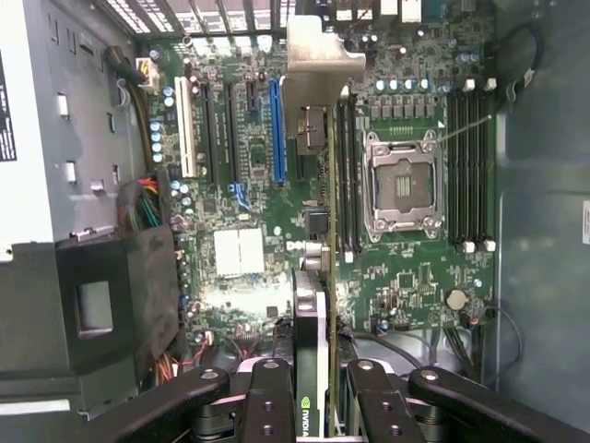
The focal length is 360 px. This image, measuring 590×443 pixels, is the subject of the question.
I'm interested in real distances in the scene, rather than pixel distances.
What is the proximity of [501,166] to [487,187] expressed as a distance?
0.076 ft

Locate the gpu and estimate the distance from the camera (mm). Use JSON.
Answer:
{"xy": [311, 318], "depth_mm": 127}

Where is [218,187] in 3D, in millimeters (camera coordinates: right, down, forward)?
(-70, -35, 337)

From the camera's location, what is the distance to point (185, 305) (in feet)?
1.14

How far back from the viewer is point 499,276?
351 mm

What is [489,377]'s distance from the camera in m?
0.37

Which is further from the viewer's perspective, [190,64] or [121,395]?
[190,64]

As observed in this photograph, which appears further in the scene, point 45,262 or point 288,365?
point 45,262

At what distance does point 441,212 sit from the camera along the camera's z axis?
347 mm

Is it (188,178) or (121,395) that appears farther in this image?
(188,178)

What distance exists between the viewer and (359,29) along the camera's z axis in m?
0.33

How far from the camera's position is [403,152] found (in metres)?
0.34

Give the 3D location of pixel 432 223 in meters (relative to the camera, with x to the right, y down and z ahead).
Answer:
(0.132, -0.002, 0.346)

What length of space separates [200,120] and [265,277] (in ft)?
0.52

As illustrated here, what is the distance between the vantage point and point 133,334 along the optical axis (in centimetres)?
23.0

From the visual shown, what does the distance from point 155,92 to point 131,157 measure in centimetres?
6.4

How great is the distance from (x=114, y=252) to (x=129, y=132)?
130 millimetres

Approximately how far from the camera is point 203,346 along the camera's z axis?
0.34m
